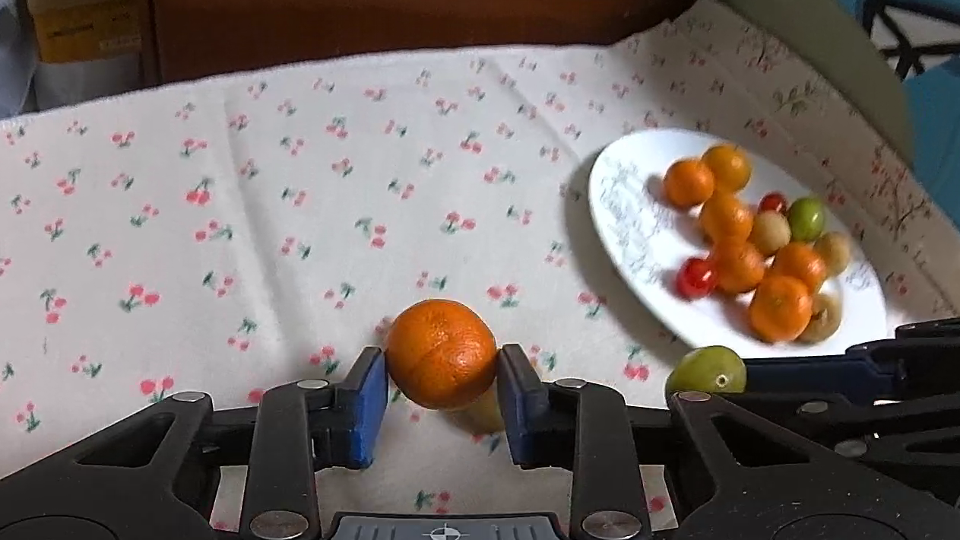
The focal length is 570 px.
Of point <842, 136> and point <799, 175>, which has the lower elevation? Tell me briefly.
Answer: Point <799, 175> is lower.
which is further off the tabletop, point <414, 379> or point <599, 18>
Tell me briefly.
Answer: Point <414, 379> is higher.
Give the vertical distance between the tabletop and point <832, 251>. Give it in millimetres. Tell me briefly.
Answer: It's 26 millimeters up.
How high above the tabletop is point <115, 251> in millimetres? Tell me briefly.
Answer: It's 0 millimeters up.
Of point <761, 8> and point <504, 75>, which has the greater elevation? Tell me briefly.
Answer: It's point <761, 8>.
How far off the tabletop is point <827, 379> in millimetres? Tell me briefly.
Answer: It's 84 millimeters up.
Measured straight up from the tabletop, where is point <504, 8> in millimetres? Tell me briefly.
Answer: It's 24 millimeters up.
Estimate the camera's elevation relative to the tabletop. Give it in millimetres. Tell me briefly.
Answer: The camera is at 196 millimeters.
